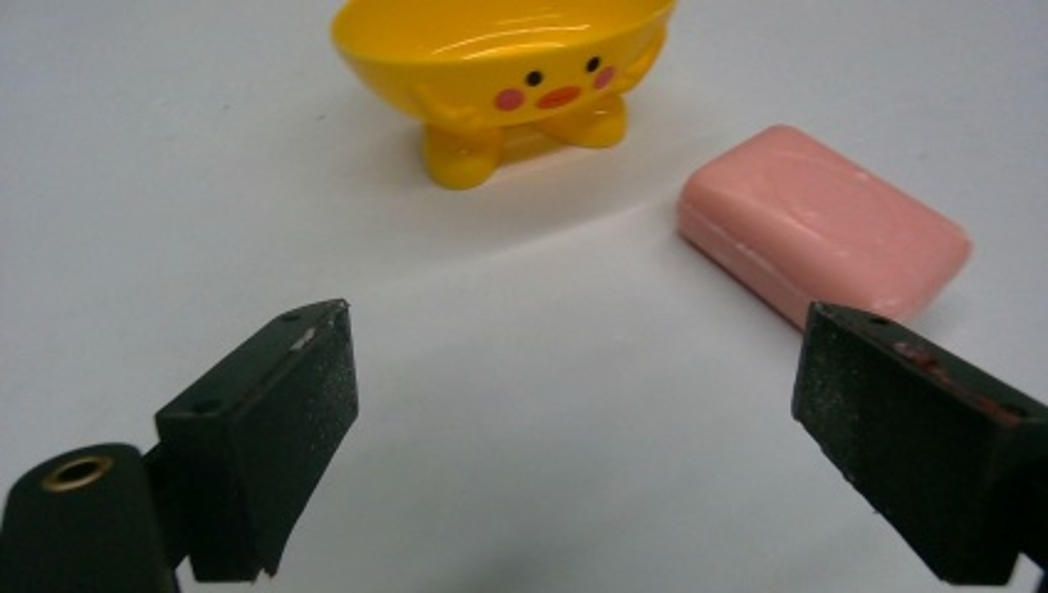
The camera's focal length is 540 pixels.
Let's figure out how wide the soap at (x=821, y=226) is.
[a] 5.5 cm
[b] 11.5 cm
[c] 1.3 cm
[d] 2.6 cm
[a]
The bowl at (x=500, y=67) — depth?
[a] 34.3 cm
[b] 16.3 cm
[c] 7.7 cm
[b]
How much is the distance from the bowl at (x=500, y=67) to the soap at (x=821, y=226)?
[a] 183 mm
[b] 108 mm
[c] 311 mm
[b]
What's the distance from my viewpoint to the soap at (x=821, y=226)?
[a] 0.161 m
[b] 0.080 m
[a]
